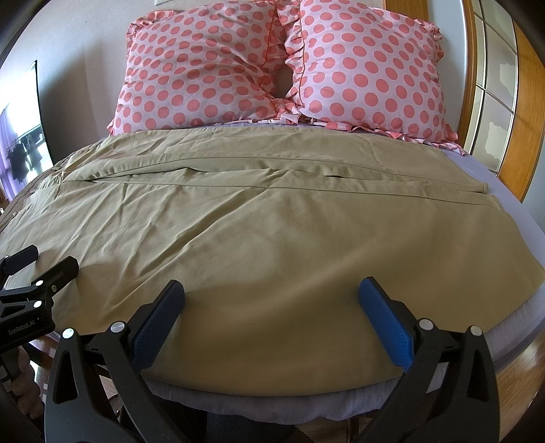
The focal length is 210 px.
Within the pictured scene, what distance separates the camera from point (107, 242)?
5.60 inches

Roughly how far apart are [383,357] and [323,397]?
0.121 ft

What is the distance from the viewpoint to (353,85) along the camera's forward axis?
1.045 feet

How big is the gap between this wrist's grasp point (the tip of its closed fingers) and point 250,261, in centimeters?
1.9

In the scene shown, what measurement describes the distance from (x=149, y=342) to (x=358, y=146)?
1.059ft

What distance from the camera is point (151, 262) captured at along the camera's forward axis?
12.8 centimetres

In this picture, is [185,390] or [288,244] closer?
[185,390]

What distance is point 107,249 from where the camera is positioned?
0.136m

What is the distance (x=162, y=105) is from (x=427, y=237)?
1.686 feet

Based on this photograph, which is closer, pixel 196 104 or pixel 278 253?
pixel 278 253

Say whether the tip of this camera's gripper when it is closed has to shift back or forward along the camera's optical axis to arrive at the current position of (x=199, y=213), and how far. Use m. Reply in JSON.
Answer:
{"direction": "forward", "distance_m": 0.039}

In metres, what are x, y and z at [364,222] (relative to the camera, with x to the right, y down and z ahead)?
(0.073, -0.001, 0.156)

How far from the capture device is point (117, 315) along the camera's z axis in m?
0.094

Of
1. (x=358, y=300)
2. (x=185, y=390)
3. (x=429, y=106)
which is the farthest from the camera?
(x=429, y=106)

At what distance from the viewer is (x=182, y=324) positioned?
9.6 centimetres

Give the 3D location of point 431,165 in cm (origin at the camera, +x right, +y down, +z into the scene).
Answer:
(25.3, -9.2, 25.3)

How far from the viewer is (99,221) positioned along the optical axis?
0.163 meters

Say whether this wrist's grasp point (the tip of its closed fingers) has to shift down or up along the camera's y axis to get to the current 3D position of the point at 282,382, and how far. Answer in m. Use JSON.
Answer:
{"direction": "down", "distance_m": 0.037}

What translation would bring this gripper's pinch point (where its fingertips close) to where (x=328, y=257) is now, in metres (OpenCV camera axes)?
(0.036, -0.015, 0.002)

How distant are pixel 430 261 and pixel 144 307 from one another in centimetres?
18.5

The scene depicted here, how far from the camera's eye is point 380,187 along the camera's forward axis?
19.2cm

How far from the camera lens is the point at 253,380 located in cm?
7.7

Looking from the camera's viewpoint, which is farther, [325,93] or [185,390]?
[325,93]

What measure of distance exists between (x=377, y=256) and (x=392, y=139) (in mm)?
313

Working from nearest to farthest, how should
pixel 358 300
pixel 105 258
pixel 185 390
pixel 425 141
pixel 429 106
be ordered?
pixel 185 390, pixel 358 300, pixel 105 258, pixel 429 106, pixel 425 141

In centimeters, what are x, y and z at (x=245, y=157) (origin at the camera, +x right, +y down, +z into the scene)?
(-2.9, -7.3, 22.3)
